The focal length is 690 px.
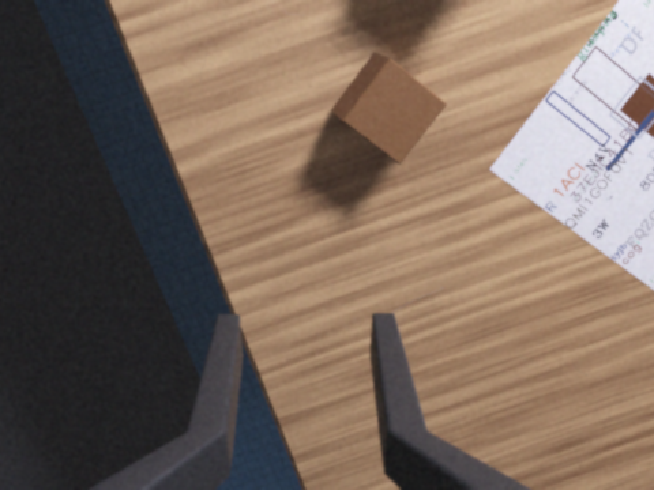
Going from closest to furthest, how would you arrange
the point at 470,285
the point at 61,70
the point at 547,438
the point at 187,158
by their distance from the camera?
the point at 187,158
the point at 470,285
the point at 547,438
the point at 61,70

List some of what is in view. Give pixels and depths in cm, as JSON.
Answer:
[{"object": "block", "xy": [388, 106], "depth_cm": 22.6}]

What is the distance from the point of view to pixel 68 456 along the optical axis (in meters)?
0.615

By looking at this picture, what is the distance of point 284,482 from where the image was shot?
1.386 metres

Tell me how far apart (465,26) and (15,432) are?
1.539ft

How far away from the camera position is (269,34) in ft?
0.775

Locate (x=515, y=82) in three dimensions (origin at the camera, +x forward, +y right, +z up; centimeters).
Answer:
(25.5, 6.9, 6.0)

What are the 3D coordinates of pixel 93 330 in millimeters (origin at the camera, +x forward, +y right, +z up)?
(793, -270, -98)

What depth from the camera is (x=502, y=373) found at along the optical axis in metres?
0.297

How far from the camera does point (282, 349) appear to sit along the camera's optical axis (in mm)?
277

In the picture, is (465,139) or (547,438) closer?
(465,139)

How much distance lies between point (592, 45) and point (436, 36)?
58 mm

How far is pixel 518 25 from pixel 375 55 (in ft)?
0.176

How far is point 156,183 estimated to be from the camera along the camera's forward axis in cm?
114.6

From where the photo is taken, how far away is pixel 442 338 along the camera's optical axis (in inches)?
11.28

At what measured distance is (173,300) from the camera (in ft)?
4.005

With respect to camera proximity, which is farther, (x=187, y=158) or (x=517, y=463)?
(x=517, y=463)

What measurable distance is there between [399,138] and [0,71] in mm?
698
